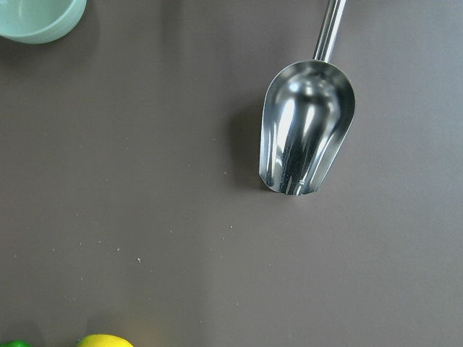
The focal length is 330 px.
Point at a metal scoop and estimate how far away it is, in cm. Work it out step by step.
Pixel: (309, 105)
Edge pixels: (296, 194), (319, 33)
Span in the image = sqrt((319 - 296)**2 + (194 - 33)**2) = 163 px
Physical span ~ 17.6 cm
Depth = focal length * physical span / span in the image = 330 * 17.6 / 163 = 35.6 cm
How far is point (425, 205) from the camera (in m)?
0.380
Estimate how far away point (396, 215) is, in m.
0.380
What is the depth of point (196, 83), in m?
0.404
